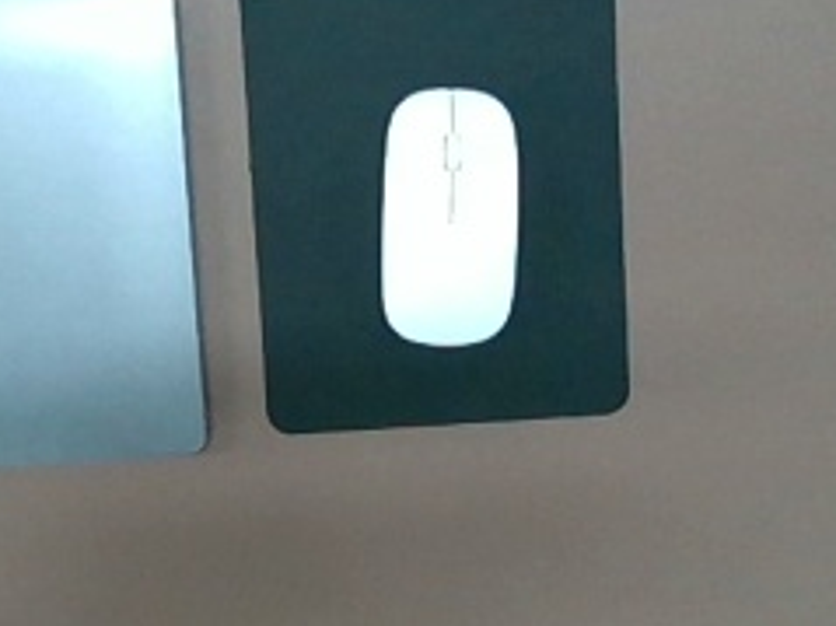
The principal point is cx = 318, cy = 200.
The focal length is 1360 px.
Prompt: Where in 3D space is the white mouse, relative to the camera? Use the camera axes x right, y down, z forward and give the answer in cm.
Response: (5.9, -2.9, 59.8)

